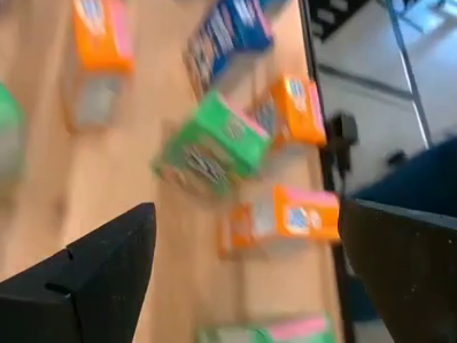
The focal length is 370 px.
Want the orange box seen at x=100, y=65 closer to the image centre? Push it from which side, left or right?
Left.
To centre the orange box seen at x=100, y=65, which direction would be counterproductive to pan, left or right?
Right.
